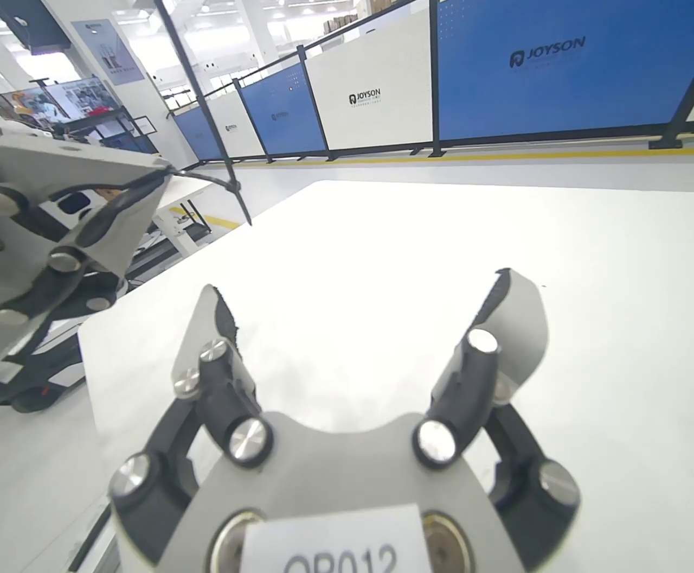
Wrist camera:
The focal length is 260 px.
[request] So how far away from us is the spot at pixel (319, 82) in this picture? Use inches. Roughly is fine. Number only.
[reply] 99
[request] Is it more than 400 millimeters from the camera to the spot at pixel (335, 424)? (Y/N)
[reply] N
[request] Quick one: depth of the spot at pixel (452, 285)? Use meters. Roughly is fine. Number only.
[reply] 0.27
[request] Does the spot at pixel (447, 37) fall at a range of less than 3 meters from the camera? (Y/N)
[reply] Y
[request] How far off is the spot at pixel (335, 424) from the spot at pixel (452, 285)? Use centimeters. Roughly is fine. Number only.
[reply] 18
